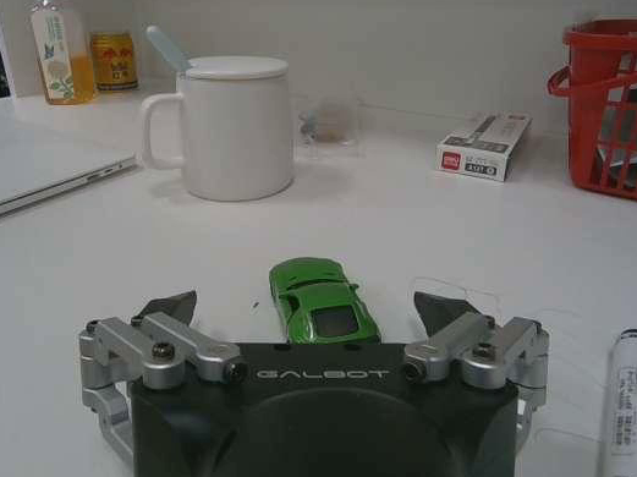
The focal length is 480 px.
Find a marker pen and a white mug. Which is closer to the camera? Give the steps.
Marker pen: at (633, 401), depth: about 16.8 cm
White mug: at (230, 126), depth: about 33.7 cm
Compare the depths: 16.8 < 33.7
Answer: marker pen
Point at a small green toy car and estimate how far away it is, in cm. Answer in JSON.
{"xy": [322, 302], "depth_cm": 20.4}
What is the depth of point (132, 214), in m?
0.341
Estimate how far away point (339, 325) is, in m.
0.192
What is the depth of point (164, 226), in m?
0.321
